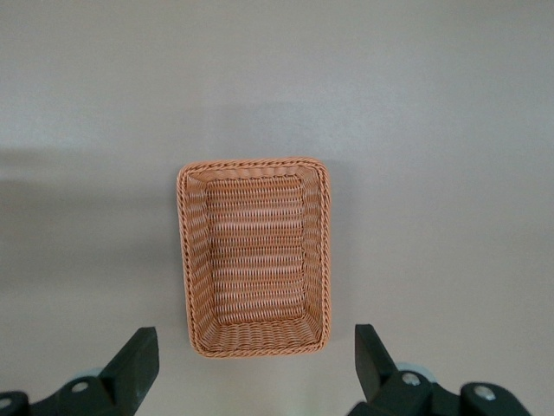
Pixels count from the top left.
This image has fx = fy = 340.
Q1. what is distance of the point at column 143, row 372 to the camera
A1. 0.132 m from the camera.

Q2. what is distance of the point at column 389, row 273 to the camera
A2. 0.625 m from the camera.

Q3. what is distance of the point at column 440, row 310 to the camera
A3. 0.638 m from the camera.

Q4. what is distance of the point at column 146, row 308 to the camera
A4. 0.625 m from the camera.

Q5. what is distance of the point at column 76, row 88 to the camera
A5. 0.562 m from the camera.

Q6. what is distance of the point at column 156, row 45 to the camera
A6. 0.553 m from the camera.

